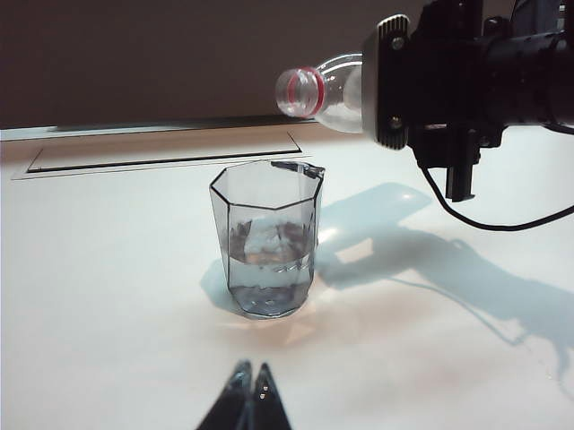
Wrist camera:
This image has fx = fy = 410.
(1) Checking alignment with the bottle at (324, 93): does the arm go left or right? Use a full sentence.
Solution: To line up with the bottle at (324, 93), the gripper must shift right.
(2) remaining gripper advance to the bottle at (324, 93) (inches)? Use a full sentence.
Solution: The approach depth from the fingertips to the bottle at (324, 93) is about 9.3 in.
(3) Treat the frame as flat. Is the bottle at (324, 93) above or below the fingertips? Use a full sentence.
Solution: The bottle at (324, 93) appears above the fingertips in the frame.
